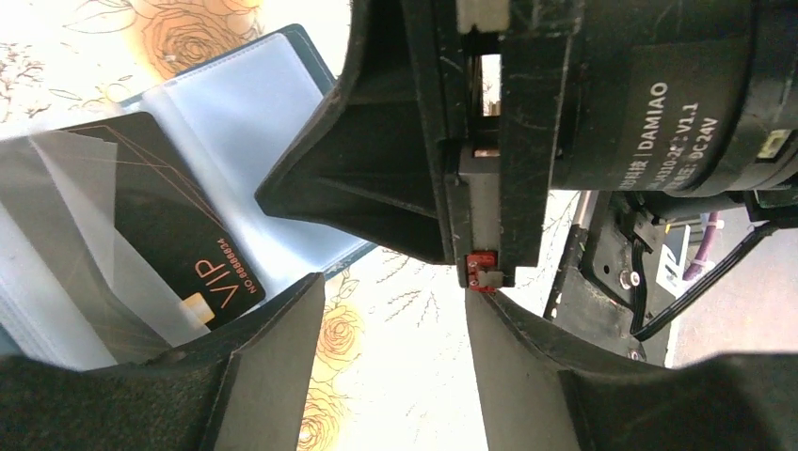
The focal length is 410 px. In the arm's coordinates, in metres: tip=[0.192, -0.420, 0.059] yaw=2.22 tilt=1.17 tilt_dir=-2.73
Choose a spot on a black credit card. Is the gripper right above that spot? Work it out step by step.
Black credit card: pixel (167, 221)
Where the gripper would land: (395, 280)
Error right in the image ≈ -0.076 m
Error up in the image ≈ 0.020 m
Image right, in the arm's axes = (cos(yaw), sin(yaw)) = (cos(2.22), sin(2.22)) = (-0.605, 0.797)
Image up, in the arm's axes = (-sin(yaw), cos(yaw)) = (-0.797, -0.605)
Move = error right * image right + error up * image up = -0.076 * (-0.605, 0.797) + 0.020 * (-0.797, -0.605) = (0.030, -0.073) m
Goal = tip + move = (0.192, -0.420) + (0.030, -0.073) = (0.222, -0.493) m
Distance to move = sqrt(0.030^2 + (-0.073)^2) = 0.079 m
Lined up (within 0.02 m)? 0.079 >= 0.02, so no
